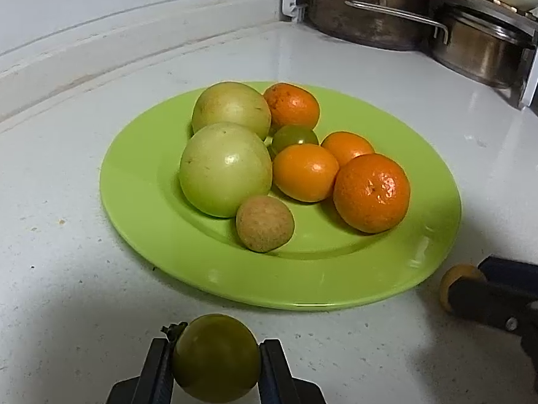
As seen in the photo, which lies farther from the camera: the dark green round fruit located at x=217, y=353 or the green plate located at x=330, y=265?
the green plate
Could you tell me the width of the dark green round fruit located at x=217, y=353, in mm?
25 millimeters
Could you tell me how far apart the green plate located at x=330, y=265 and the dark green round fruit located at x=217, y=353 really are, in mm?
87 millimeters
